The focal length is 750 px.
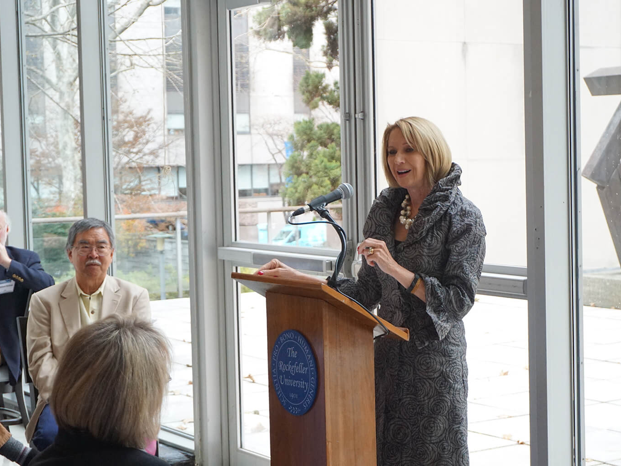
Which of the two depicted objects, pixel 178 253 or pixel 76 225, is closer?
pixel 76 225

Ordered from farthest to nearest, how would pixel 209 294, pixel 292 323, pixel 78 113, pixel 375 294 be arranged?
1. pixel 78 113
2. pixel 209 294
3. pixel 375 294
4. pixel 292 323

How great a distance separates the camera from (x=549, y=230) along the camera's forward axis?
8.32 feet

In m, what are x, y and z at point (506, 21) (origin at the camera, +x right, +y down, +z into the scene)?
(0.71, -0.77, 2.73)

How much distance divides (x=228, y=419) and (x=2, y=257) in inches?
65.6

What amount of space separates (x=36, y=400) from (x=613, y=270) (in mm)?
2758

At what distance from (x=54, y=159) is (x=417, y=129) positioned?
400 centimetres

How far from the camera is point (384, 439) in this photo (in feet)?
8.33

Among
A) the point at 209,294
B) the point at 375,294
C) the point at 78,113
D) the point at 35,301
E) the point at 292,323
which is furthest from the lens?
the point at 78,113

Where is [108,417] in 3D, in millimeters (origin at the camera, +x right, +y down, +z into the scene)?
(-454, 416, 1688)

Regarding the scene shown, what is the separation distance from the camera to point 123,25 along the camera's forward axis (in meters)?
4.97

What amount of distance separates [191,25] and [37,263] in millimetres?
1757

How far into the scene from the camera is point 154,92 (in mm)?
4684

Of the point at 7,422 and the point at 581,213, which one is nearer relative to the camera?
the point at 581,213

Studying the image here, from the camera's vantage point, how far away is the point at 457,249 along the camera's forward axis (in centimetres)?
239

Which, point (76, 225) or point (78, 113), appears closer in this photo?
point (76, 225)

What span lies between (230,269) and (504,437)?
1.88 m

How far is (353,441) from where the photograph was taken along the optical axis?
7.06ft

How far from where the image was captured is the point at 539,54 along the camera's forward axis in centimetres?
252

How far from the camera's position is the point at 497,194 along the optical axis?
279 cm

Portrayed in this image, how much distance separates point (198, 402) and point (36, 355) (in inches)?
44.9

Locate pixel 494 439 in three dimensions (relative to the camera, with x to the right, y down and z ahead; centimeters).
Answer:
(70, 78, 286)

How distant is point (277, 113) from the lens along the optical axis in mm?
3885
